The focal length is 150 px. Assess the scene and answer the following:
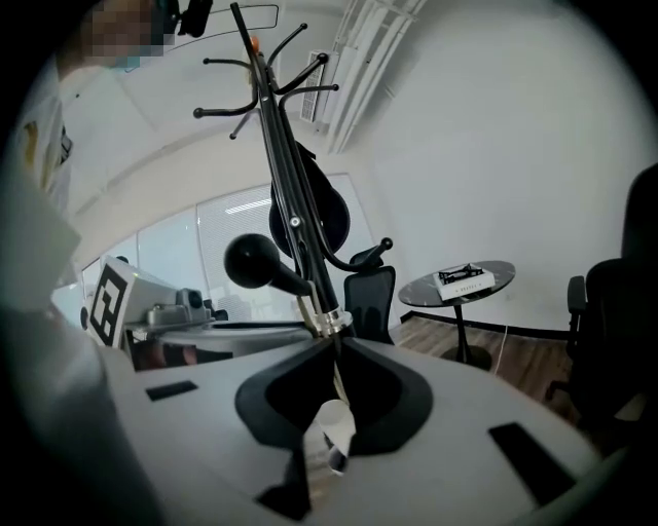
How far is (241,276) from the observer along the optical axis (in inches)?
2.39

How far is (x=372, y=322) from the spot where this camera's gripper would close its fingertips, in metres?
1.001

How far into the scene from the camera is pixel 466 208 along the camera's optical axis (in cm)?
105.7

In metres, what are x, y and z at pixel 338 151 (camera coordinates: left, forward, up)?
(-0.094, 2.158, 1.725)

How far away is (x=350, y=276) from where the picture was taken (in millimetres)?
1357

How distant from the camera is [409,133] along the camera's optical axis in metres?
1.296

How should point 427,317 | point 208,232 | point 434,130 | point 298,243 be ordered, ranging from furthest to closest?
1. point 427,317
2. point 208,232
3. point 434,130
4. point 298,243

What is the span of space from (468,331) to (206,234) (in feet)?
10.292

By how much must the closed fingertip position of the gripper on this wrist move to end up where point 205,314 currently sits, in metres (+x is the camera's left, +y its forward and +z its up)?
(0.122, 0.020, -0.002)

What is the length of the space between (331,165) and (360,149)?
0.579m

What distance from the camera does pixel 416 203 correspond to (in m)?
1.564

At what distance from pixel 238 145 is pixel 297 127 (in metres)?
0.992

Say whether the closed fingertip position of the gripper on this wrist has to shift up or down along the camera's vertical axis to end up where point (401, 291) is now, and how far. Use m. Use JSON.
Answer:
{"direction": "down", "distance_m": 0.182}

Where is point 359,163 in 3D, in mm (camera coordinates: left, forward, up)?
(-424, 2234, 1550)

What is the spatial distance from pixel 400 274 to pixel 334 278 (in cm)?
92.1

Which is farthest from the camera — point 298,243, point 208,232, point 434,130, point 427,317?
point 427,317

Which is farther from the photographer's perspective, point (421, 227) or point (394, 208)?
point (394, 208)

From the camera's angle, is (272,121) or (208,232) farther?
(208,232)

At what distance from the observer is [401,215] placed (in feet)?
6.001

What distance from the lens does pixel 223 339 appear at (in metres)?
0.074

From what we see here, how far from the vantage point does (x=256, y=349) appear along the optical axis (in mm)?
83

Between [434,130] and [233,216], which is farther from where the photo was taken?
[233,216]

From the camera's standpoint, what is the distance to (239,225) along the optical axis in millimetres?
1692

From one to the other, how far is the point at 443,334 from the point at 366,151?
2651mm

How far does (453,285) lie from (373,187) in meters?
1.969

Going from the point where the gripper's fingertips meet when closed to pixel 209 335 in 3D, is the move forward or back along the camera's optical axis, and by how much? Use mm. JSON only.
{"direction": "back", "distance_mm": 32}

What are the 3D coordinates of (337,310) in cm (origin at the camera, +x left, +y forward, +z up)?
(-0.6, 17.9, -6.0)
